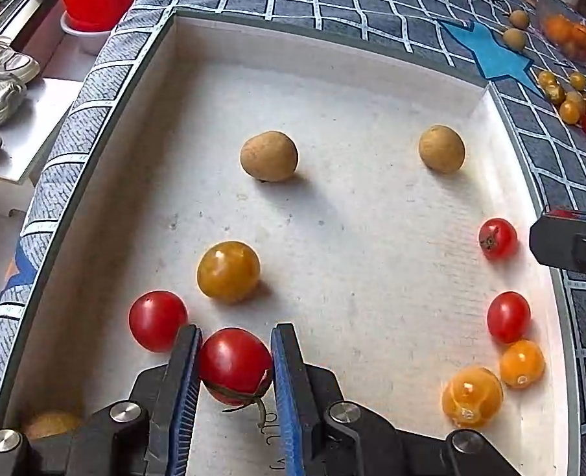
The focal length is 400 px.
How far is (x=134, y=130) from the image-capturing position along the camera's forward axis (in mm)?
184

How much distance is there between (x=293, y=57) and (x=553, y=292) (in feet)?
0.632

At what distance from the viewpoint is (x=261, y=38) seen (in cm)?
21.5

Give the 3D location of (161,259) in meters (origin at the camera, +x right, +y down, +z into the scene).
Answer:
(-0.054, 0.009, 0.157)

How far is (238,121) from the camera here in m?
0.207

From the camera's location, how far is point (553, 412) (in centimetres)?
13.3

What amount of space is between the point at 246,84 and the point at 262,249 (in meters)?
0.112

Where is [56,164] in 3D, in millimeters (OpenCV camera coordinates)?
(-122, -39, 179)

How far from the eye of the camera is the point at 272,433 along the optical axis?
131mm

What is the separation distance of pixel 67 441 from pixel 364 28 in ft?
1.081

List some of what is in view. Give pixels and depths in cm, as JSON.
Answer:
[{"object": "white tray", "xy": [335, 62], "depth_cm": 22.8}, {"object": "red cherry tomato", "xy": [234, 365], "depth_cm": 10.8}]

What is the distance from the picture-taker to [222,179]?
0.184 meters

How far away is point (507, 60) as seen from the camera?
0.335 meters

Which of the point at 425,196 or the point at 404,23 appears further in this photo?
the point at 404,23

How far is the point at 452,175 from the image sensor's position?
219mm

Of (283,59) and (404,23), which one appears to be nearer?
(283,59)

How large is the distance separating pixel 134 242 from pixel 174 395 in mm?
91

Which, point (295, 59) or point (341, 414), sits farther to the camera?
point (295, 59)
